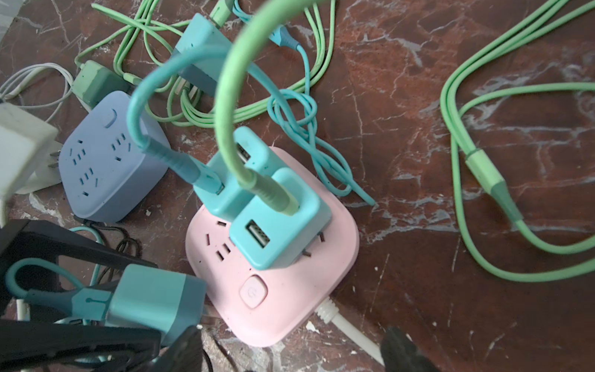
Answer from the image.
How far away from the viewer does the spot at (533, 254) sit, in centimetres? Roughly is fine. 14 cm, roughly.
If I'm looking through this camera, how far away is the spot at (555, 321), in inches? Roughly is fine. Roughly 5 in from the viewpoint.
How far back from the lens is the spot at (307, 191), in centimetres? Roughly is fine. Close to 11 cm.
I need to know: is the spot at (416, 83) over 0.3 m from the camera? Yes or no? No
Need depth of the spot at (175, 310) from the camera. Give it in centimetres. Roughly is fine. Roughly 14 cm.
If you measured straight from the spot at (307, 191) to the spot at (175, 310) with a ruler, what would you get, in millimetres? Just about 100 mm.
